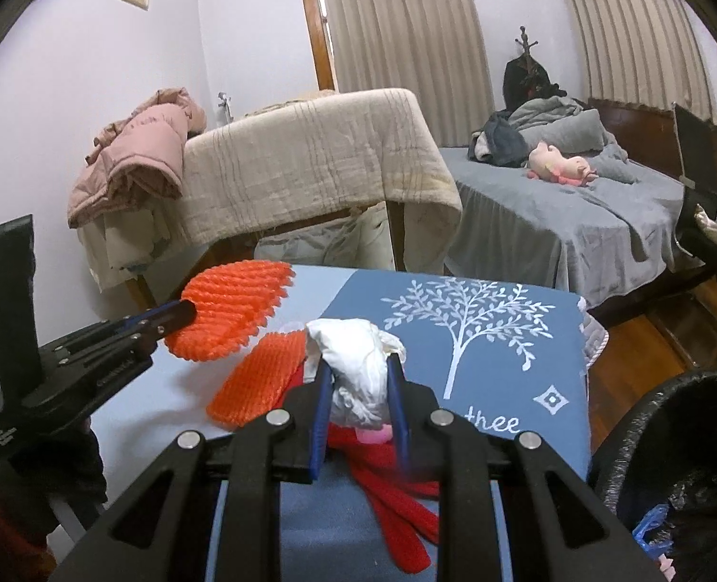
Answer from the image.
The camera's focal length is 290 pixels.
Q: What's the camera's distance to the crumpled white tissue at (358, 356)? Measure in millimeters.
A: 112 millimeters.
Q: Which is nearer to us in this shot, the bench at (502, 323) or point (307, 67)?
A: The bench at (502, 323).
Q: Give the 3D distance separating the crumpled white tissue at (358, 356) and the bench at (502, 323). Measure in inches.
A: 9.6 inches.
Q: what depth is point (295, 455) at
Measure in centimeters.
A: 6.5 centimeters.
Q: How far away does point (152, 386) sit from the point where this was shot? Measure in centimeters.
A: 29.1 centimeters.
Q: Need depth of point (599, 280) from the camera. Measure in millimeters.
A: 661 millimeters.
